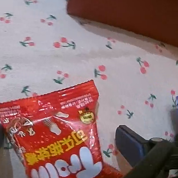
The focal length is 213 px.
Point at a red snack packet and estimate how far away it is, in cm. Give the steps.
Position in the image: (59, 138)
Endpoints: (17, 156), (97, 133)
Size in pixels = √((97 - 17)² + (156 - 133)²) = 83 px
Physical size ≈ 5.7 cm
Depth = focal length · physical size / size in pixels = 213 · 5.7 / 83 = 14.6 cm
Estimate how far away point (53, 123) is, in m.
0.142
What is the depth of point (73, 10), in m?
0.193
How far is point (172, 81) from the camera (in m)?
0.195
